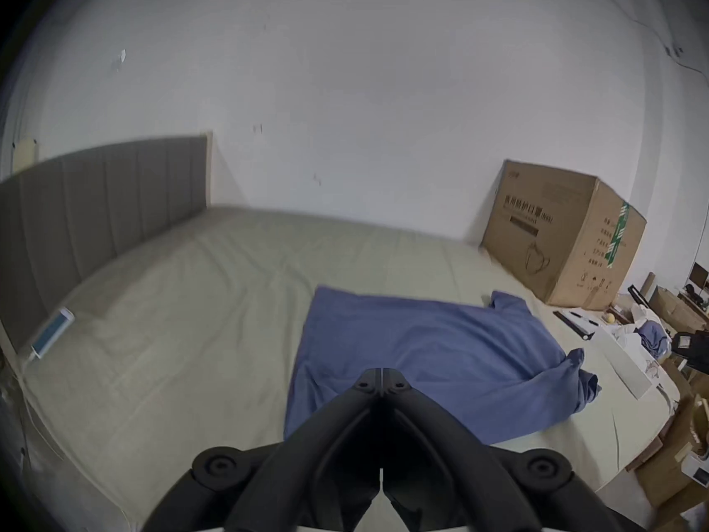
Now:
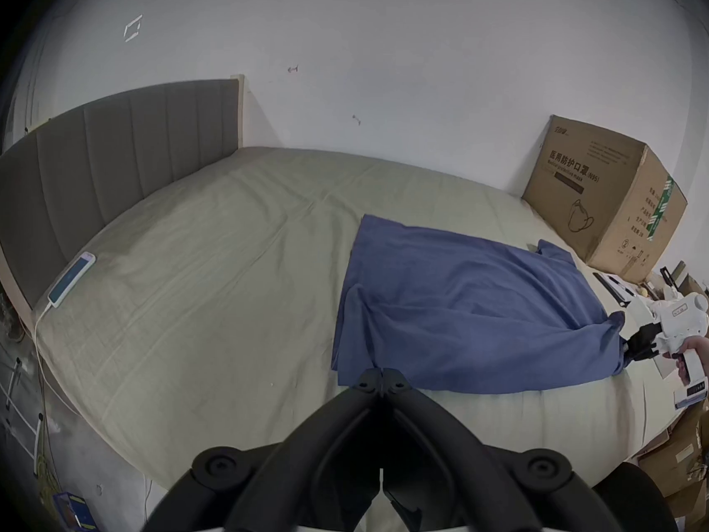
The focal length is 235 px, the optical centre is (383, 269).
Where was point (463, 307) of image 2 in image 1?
[408, 375]
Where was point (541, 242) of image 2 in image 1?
[495, 293]
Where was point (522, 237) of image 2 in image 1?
[477, 290]
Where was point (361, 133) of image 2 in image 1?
[322, 194]
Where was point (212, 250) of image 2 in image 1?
[178, 323]
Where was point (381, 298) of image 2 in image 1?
[330, 372]
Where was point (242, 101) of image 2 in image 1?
[211, 158]
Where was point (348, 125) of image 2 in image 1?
[309, 186]
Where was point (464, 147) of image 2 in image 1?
[420, 202]
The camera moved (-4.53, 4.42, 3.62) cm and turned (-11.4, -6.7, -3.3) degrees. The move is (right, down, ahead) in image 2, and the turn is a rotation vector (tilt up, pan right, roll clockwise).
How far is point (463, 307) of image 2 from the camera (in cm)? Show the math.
In image 1: (408, 375)
Lens distortion: too large to triangulate
Depth by eye: about 33.9 cm
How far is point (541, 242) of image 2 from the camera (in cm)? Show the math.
In image 1: (495, 293)
Lens distortion: too large to triangulate
Depth by eye: about 56.7 cm
